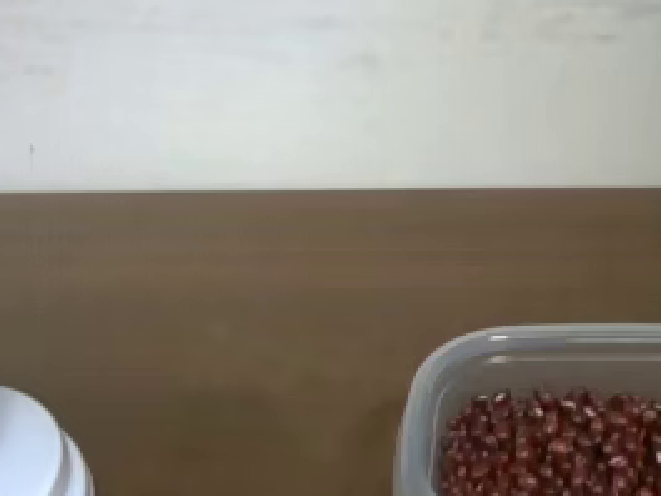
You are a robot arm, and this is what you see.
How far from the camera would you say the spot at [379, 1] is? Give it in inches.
22.4 inches
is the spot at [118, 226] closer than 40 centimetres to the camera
no
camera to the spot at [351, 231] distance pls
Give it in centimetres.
57.0 centimetres
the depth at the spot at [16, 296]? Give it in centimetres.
53.5 centimetres
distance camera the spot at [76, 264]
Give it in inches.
22.3 inches
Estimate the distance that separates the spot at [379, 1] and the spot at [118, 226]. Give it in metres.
0.243 metres
